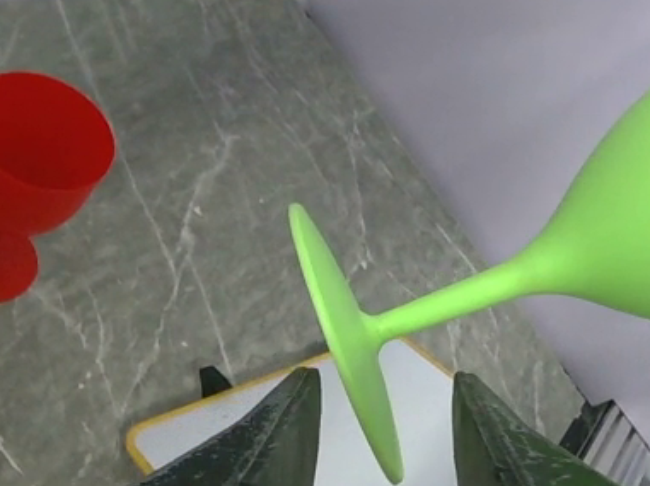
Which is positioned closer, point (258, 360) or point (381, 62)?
point (258, 360)

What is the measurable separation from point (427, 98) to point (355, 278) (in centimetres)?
31.0

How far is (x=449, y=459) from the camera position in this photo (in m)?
0.527

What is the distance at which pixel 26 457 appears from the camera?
0.473 metres

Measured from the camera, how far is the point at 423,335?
74.5cm

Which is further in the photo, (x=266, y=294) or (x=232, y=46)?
(x=232, y=46)

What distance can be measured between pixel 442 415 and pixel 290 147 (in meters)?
0.357

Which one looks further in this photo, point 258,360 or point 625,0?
point 625,0

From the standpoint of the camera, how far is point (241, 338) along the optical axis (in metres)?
0.614

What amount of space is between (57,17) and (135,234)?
23.7 centimetres

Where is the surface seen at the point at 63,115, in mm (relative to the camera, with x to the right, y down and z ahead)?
(-165, -80, 450)

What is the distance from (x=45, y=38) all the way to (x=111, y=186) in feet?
0.529

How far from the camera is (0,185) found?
39.5cm

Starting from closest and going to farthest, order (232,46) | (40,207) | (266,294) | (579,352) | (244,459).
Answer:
(244,459), (40,207), (266,294), (232,46), (579,352)

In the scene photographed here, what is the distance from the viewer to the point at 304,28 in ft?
2.962

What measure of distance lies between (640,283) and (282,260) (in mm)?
550

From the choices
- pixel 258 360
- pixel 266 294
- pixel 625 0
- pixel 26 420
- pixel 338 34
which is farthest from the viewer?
pixel 338 34

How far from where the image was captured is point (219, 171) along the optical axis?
700 mm

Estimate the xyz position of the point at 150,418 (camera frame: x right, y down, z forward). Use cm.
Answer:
(-13.1, 13.3, 50.9)

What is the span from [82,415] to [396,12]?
0.637 meters

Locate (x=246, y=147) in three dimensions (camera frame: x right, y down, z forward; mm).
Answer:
(-82, -101, 738)

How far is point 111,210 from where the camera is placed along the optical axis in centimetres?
60.9

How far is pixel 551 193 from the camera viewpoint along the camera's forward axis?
2.759 feet
